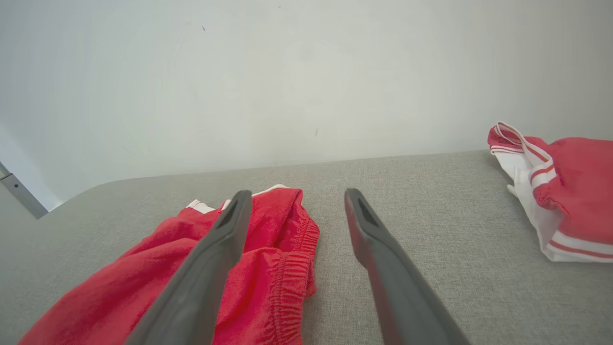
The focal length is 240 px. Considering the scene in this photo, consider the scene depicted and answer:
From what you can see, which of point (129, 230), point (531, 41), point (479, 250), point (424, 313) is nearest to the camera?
point (424, 313)

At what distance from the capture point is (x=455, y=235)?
0.682 feet

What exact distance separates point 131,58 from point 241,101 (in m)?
0.291

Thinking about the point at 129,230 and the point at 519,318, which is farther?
the point at 129,230

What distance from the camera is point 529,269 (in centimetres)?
17.0

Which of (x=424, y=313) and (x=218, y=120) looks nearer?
(x=424, y=313)

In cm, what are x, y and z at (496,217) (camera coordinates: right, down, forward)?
(17.9, 2.5, 21.7)

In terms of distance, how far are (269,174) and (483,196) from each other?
29.7cm

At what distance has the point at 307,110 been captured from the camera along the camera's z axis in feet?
1.706

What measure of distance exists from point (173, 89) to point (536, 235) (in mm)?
701

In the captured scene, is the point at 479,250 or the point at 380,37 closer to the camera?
the point at 479,250

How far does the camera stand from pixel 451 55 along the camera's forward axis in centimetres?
41.1

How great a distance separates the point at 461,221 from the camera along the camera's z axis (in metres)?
0.221

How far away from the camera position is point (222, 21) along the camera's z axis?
1.505 ft

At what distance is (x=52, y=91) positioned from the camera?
2.099ft

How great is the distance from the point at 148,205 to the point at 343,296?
346mm

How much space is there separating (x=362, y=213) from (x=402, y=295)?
0.038m

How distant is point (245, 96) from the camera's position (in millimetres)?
533

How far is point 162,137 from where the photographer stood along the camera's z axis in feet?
2.110

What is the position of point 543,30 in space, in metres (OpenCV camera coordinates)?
(0.393, -0.269, 0.360)

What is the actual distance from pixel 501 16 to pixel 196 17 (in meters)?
0.561

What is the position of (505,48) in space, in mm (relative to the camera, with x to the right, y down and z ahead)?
(344, -249, 387)

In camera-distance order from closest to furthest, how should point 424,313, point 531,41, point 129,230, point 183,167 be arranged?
point 424,313, point 129,230, point 531,41, point 183,167
